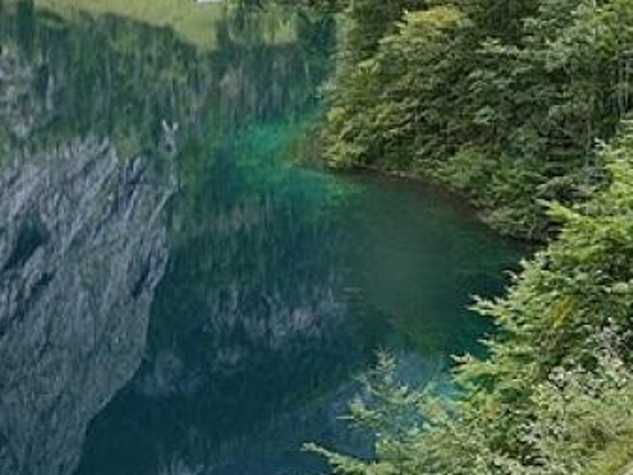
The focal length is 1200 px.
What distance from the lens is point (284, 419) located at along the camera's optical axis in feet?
132

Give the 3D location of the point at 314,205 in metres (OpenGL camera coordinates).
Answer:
(-0.04, 1.50, -57.71)

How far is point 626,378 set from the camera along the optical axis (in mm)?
16944

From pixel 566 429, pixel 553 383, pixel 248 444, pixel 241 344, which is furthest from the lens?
pixel 241 344

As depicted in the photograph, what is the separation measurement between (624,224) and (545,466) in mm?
9428

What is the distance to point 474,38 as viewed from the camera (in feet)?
197

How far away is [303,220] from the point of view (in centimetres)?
5572

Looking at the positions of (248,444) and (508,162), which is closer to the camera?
(248,444)

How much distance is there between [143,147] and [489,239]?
30.5 metres

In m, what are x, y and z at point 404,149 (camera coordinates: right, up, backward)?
(4.64, 4.56, -62.64)

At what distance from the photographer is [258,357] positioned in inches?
1768

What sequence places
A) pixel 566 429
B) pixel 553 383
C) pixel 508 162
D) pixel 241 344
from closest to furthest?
pixel 566 429
pixel 553 383
pixel 241 344
pixel 508 162

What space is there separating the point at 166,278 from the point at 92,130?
90.1 feet

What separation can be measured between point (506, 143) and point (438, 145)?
4961 mm

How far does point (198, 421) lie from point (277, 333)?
5.66 metres

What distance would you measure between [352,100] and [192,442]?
30404 mm

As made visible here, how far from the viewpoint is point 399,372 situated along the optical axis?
1546 inches

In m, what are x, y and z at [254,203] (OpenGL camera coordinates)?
(-3.01, 1.64, -60.17)

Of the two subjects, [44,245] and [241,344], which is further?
[44,245]

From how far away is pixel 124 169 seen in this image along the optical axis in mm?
70482

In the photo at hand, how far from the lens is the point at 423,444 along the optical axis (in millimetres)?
20245

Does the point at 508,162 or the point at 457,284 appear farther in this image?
the point at 508,162

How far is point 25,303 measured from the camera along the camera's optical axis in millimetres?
55416
